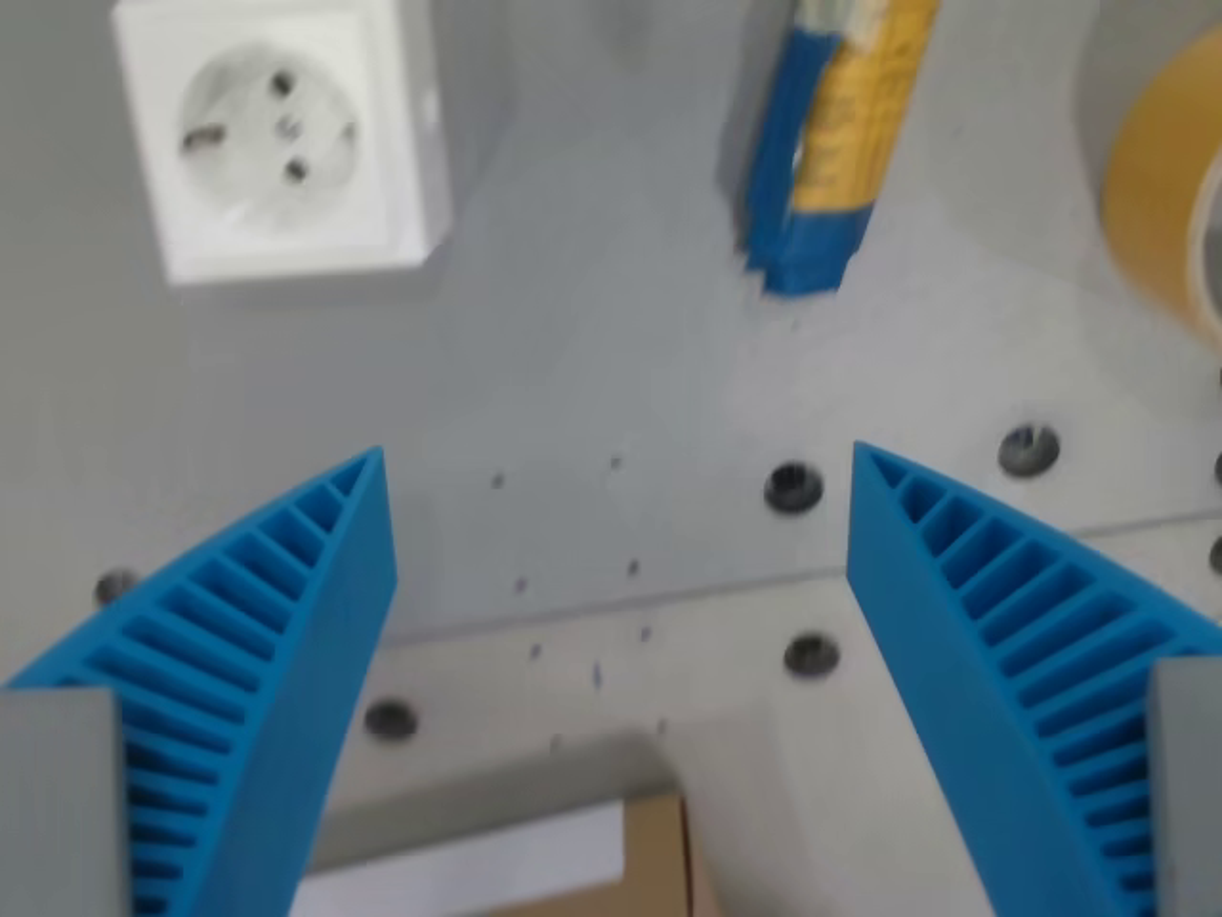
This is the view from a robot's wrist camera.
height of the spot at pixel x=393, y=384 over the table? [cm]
0 centimetres.
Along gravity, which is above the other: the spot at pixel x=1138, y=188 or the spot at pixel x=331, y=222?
The spot at pixel x=331, y=222.
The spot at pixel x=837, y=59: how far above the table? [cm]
4 centimetres.
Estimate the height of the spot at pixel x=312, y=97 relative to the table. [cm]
3 centimetres.
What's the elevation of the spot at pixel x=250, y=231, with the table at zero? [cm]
5 centimetres.
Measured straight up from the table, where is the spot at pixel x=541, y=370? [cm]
0 centimetres.
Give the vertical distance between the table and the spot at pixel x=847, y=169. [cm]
3 centimetres.
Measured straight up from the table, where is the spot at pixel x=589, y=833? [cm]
2 centimetres.
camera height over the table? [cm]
32 centimetres.
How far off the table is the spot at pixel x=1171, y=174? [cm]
3 centimetres.
